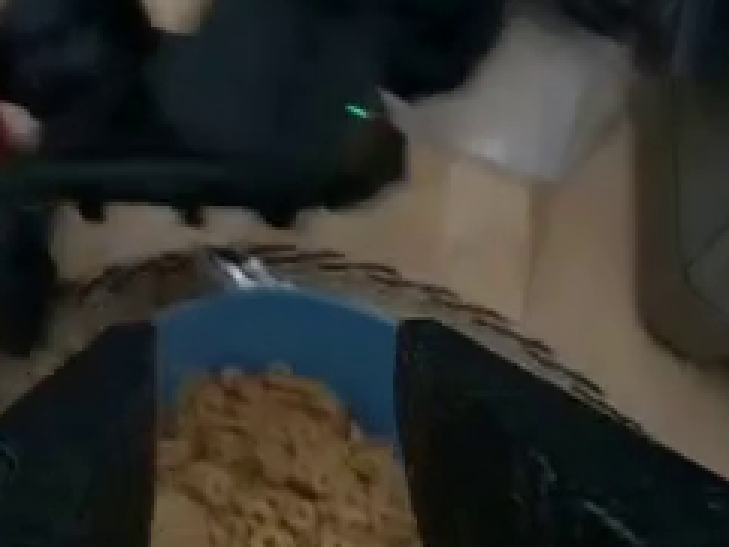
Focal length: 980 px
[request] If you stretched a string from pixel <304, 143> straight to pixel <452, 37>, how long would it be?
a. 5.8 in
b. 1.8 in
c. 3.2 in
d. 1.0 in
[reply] c
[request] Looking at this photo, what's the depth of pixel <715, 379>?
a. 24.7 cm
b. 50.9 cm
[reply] b
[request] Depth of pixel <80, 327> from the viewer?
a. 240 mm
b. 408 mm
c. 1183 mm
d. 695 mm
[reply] b
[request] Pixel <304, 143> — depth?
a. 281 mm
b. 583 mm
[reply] a
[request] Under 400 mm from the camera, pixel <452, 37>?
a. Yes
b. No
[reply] a
